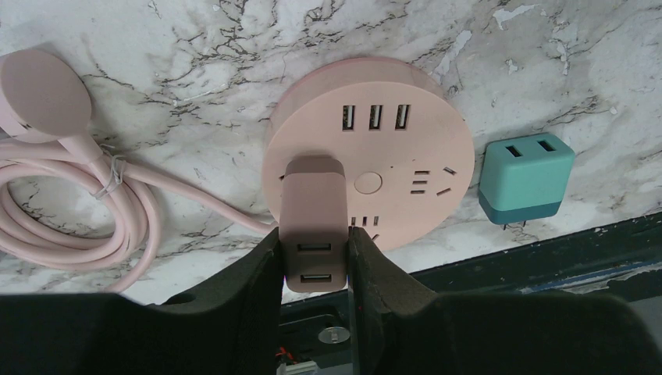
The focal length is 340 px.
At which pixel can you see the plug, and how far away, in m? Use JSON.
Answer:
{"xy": [312, 195], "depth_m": 0.134}

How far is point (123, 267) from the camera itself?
0.801 ft

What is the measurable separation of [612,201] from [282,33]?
24.9cm

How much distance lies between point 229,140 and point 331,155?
61mm

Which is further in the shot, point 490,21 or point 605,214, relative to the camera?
point 605,214

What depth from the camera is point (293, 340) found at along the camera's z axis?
32.1 cm

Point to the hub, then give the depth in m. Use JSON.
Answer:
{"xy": [398, 155], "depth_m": 0.162}

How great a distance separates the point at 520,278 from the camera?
28.8cm

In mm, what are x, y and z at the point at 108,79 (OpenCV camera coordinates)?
(-106, -53, 158)

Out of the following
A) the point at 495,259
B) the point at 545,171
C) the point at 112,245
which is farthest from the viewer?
the point at 495,259

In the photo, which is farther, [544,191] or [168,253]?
[168,253]

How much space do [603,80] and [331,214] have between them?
0.544ft

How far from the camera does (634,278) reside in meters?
0.297

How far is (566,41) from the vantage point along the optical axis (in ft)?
0.531

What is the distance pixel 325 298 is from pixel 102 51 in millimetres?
230

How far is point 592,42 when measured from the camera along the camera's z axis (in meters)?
0.164

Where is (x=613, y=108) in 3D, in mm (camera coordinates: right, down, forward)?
(157, -46, 188)

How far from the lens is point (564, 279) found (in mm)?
292

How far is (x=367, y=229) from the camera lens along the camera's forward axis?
19.3 centimetres
